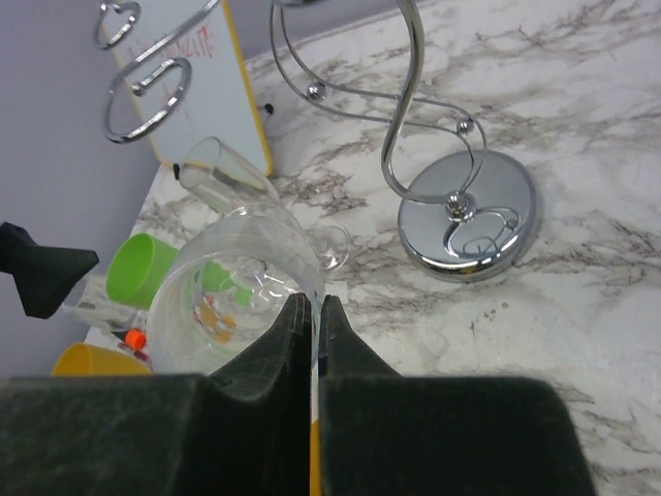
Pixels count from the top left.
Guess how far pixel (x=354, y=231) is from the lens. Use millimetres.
Around 504 millimetres
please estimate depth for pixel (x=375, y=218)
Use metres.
Around 0.495 metres
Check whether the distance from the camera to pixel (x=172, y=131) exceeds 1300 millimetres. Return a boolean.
False
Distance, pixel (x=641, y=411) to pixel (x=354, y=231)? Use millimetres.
Around 323 millimetres
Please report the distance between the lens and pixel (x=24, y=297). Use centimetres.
Around 33.5 centimetres
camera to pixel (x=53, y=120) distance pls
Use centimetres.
Around 73.9 centimetres
